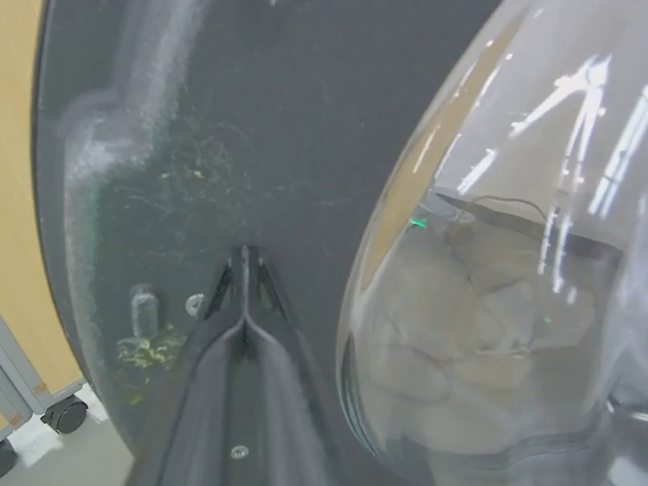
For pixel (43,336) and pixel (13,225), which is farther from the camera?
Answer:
pixel (43,336)
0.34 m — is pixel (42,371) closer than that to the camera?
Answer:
nope
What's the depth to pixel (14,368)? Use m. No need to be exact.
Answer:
0.54 m
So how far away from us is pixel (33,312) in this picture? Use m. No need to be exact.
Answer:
0.53 m
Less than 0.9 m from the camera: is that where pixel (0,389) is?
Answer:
yep
